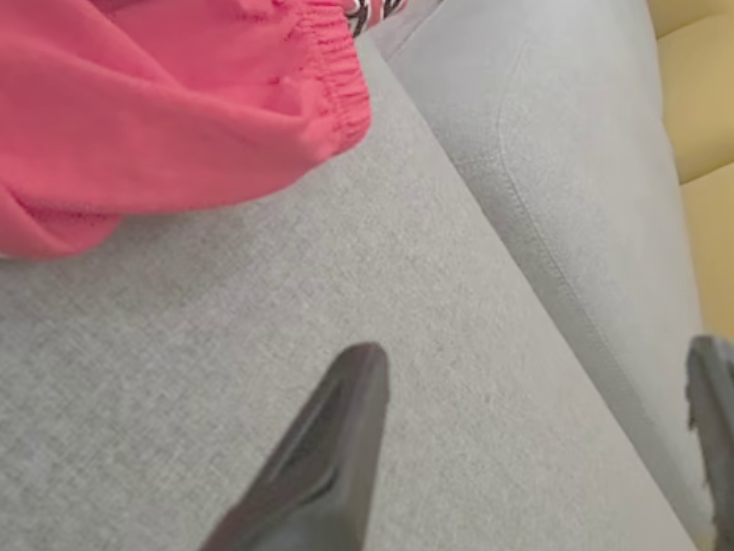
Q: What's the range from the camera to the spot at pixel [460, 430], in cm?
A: The spot at pixel [460, 430] sits about 30.6 cm away.
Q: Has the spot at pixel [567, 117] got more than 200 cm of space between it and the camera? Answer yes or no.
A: no
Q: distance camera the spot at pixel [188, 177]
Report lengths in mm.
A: Depth: 188 mm.
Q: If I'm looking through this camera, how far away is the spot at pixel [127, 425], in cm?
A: The camera is 19.3 cm from the spot at pixel [127, 425].
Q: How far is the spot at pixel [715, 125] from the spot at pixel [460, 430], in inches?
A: Looks like 69.0 in.
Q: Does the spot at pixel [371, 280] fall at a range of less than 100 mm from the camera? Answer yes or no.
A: no
